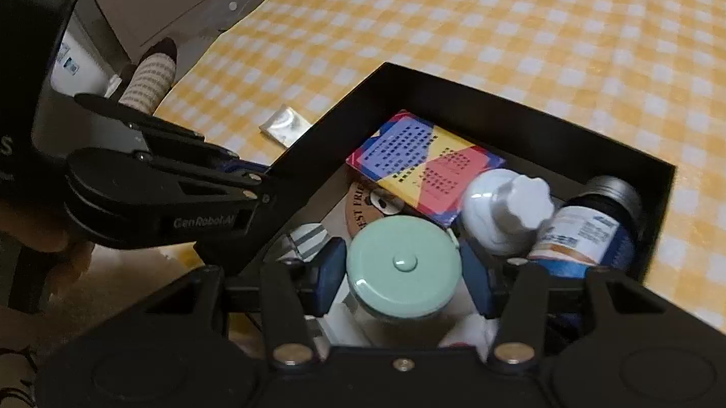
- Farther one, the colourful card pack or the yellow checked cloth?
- Farther: the yellow checked cloth
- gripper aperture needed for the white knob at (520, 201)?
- My estimate is 3 centimetres.
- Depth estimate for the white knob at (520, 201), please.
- I'd say 18 centimetres.
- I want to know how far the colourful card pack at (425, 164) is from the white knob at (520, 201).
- I'd say 7 centimetres.
